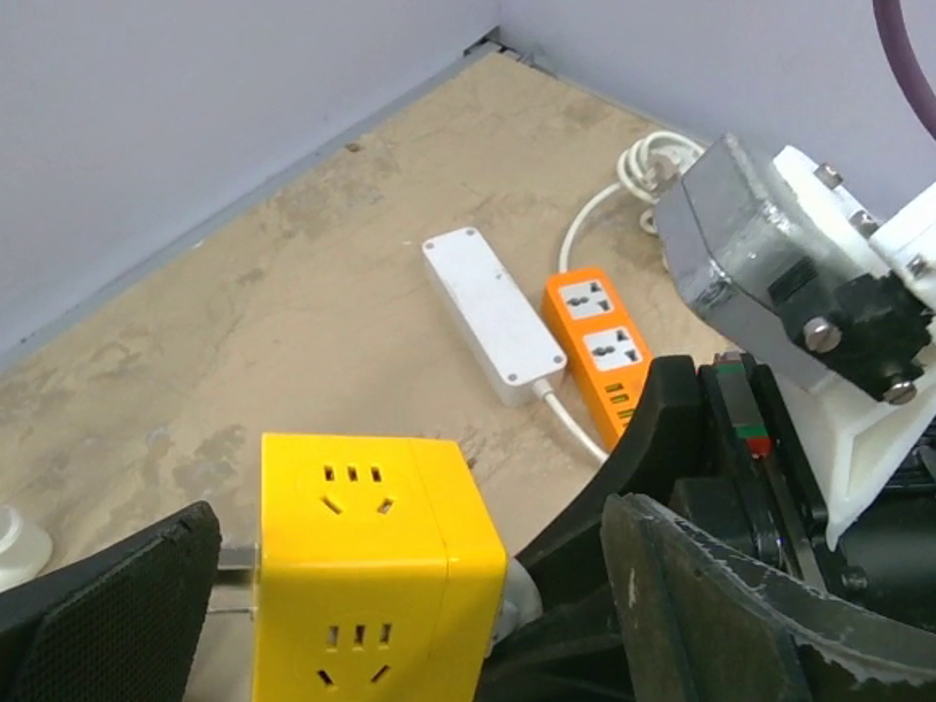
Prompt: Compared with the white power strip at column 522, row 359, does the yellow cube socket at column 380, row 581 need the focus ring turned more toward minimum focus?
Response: Yes.

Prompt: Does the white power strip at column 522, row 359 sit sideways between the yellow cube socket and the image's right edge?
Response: Yes.

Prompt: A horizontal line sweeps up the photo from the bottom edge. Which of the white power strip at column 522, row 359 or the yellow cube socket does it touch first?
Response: The yellow cube socket.

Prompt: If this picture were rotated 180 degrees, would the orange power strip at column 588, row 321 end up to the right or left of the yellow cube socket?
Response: Left.

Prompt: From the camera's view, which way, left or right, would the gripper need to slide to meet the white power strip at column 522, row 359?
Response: Right.

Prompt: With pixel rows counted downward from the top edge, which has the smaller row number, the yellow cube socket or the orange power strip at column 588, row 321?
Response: The orange power strip.

